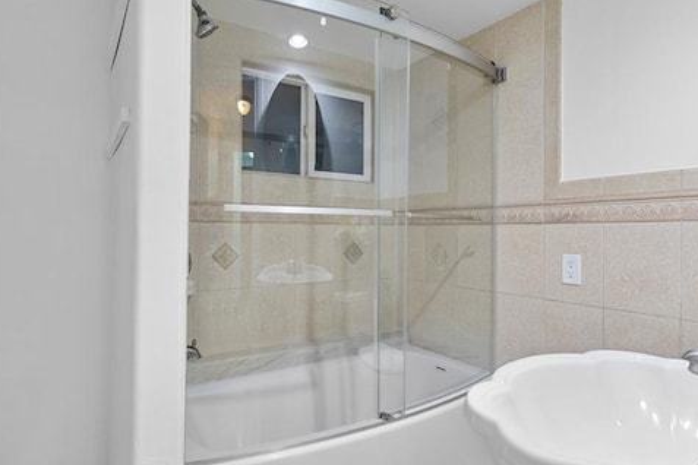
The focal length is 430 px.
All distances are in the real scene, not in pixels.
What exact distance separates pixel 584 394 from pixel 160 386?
3.50ft

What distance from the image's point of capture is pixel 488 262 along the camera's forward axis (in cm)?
205

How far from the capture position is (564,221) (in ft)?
5.72

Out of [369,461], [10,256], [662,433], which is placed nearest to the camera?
[662,433]

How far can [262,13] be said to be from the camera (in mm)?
1493

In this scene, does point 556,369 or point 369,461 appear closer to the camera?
point 556,369

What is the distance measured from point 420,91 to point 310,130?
0.54 m

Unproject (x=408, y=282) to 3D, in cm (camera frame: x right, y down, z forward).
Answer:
(26, 22, 189)

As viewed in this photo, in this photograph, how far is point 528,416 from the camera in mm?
958

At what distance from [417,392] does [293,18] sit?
149cm

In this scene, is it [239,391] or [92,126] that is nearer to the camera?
[239,391]

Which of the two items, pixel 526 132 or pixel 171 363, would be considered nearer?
pixel 171 363

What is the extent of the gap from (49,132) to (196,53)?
79cm

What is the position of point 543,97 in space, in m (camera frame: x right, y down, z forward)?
(0.83, -0.58, 1.84)

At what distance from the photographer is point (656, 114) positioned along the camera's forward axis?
1.49 m

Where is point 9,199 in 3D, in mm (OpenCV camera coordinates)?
(-1287, -124, 1653)

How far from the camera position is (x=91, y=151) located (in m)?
1.80

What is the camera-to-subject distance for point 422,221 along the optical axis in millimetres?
1945

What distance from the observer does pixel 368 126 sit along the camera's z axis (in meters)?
1.78

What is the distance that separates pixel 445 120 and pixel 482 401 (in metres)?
1.47

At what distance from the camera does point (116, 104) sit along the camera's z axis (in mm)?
1506

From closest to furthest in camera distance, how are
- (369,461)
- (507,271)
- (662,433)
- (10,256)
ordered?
(662,433) < (369,461) < (10,256) < (507,271)

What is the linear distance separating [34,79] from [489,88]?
1.93 metres
